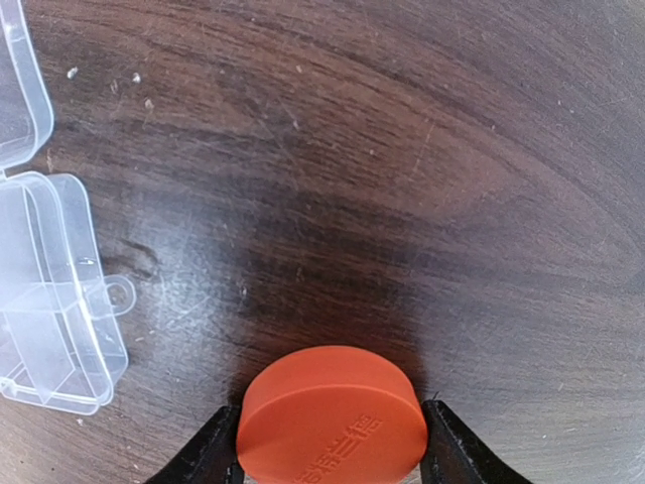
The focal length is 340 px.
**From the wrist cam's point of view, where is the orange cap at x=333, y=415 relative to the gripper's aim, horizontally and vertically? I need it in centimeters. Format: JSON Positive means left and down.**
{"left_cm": 0.0, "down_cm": -1.8}

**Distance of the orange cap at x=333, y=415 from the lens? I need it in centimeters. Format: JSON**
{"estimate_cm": 7.5}

